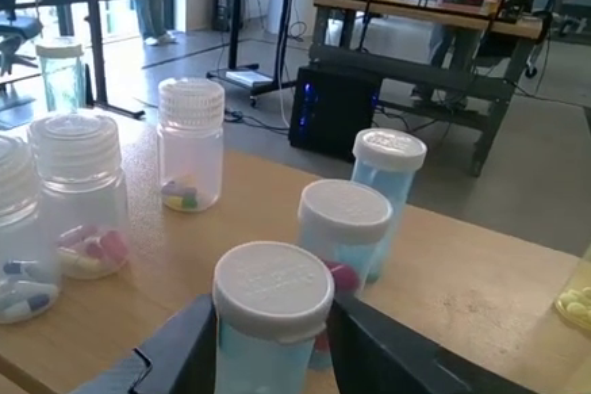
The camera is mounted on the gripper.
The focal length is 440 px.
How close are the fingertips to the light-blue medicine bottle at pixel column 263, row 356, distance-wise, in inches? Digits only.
0.6
